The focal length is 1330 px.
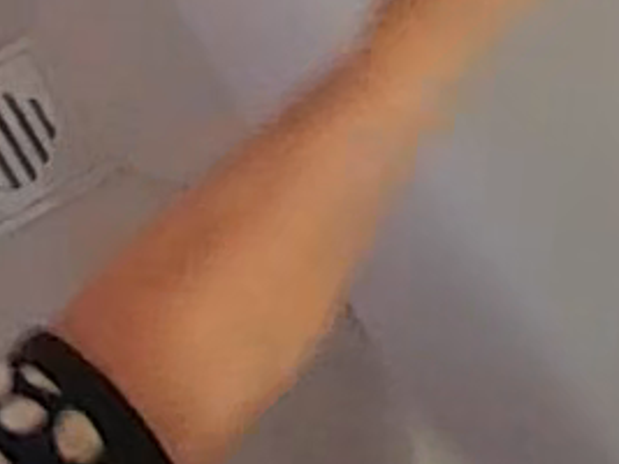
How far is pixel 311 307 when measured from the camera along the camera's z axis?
1.235 ft

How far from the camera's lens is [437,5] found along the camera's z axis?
1.181ft

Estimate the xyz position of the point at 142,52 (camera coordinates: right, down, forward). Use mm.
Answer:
(-99, -106, 794)

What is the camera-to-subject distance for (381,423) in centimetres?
80.4

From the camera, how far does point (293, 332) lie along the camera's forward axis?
1.231 ft

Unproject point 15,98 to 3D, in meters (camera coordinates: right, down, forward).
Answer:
(-0.174, -0.079, 0.782)

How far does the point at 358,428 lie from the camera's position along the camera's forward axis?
2.635ft

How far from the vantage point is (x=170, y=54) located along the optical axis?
0.795 meters

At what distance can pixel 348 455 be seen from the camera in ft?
2.630

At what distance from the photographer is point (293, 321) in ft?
1.228

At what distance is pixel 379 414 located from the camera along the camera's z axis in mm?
805

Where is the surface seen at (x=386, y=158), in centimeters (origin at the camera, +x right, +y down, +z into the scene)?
(2.1, -2.0, 37.4)
